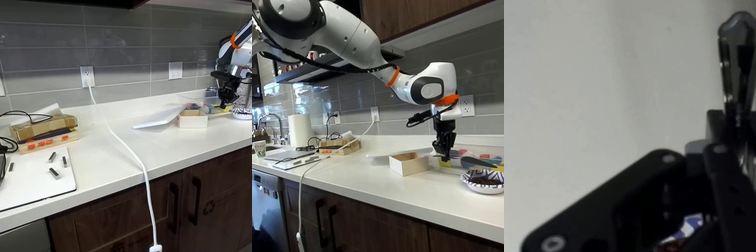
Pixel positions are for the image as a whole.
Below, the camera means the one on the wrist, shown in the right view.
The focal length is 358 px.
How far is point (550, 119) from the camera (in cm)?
22.4
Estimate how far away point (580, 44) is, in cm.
21.8
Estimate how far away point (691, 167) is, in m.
0.125
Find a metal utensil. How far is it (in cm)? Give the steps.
Location: (741, 42)
Edge pixels: (741, 11), (741, 124)
Apparent span = 124 − 11 = 113 px
Actual span ≈ 5.0 cm
Depth = focal length × actual span / apparent span = 358 × 5.0 / 113 = 15.8 cm
